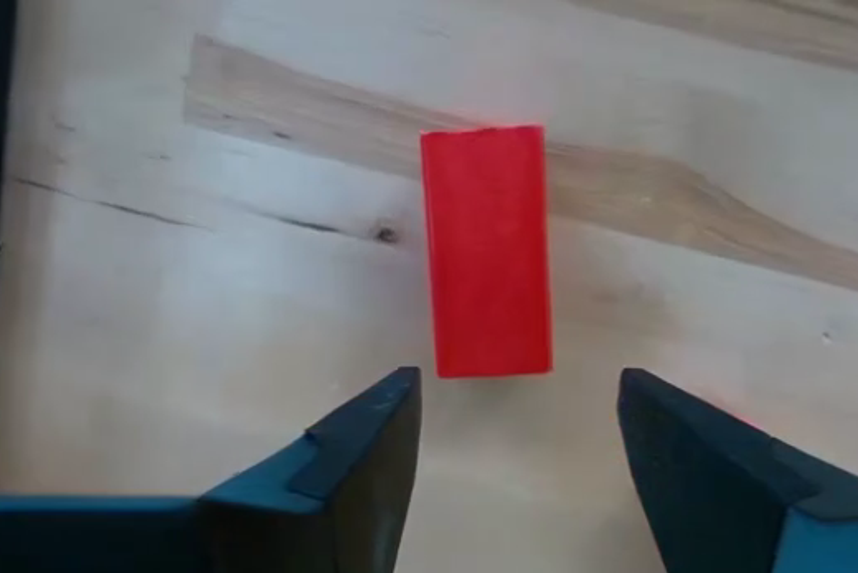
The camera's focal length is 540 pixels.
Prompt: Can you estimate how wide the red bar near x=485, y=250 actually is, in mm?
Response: 28 mm

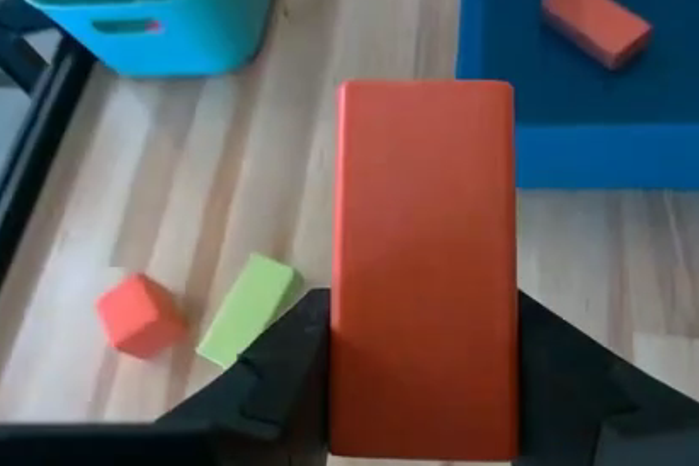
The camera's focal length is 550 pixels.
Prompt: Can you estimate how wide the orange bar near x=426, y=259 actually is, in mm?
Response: 29 mm

